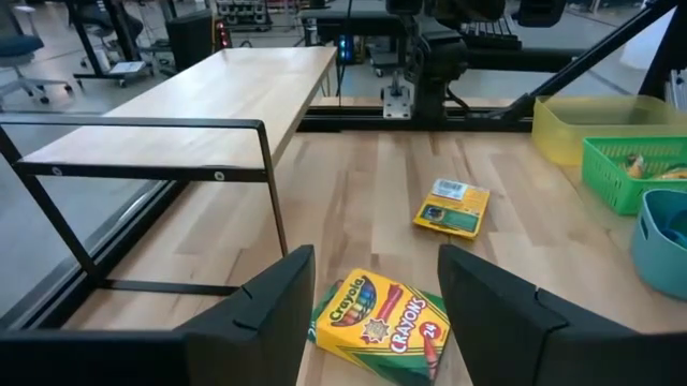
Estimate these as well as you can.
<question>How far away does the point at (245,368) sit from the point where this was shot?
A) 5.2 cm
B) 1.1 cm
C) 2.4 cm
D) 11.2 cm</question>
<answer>A</answer>
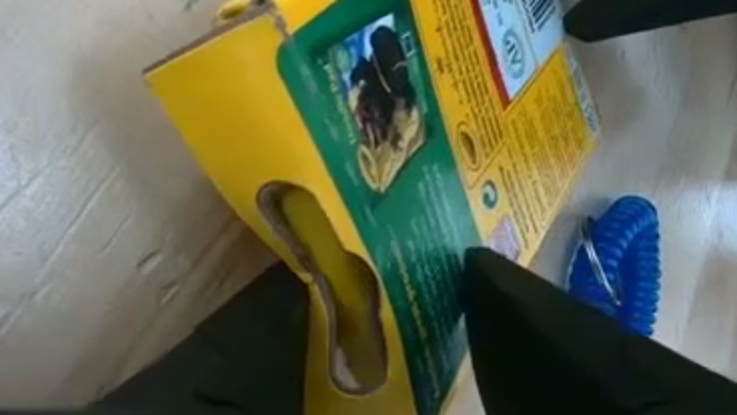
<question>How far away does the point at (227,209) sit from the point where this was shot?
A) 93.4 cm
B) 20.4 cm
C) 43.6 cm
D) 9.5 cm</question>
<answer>D</answer>
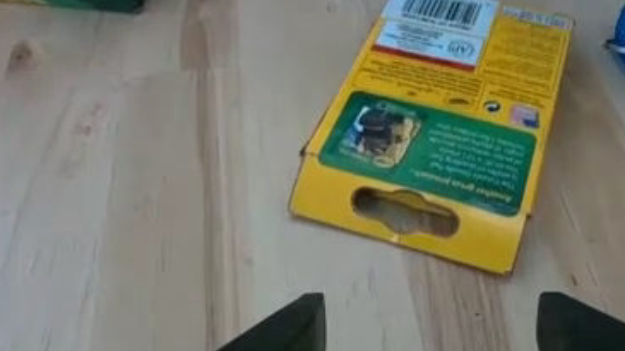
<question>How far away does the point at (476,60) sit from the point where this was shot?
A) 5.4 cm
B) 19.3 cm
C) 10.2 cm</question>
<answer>B</answer>
